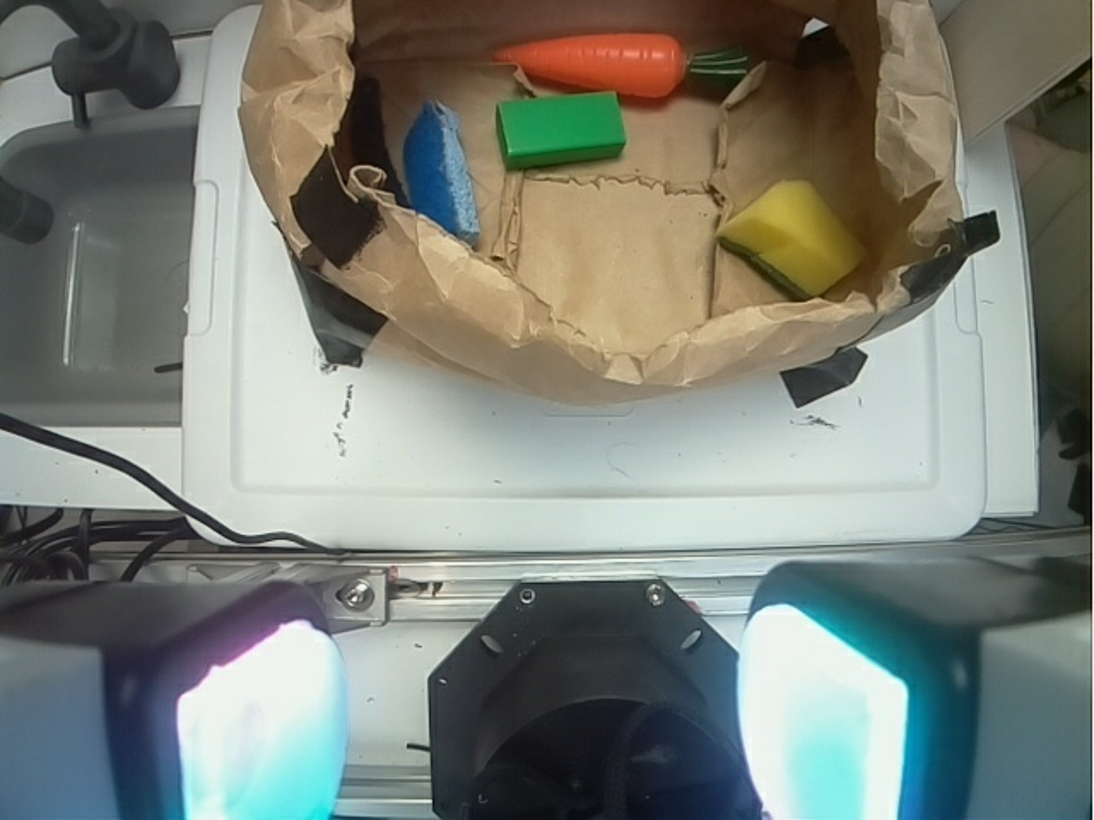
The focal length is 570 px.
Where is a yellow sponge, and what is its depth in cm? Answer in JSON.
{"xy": [790, 236], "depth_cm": 25.0}
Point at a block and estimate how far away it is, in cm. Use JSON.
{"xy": [559, 128], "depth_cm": 27.2}
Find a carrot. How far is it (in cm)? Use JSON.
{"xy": [600, 64], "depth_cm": 27.0}
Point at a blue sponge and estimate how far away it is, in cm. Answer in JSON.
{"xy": [443, 168], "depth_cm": 25.7}
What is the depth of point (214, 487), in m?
0.278
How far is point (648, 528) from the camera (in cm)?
27.6
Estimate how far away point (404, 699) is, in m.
0.273
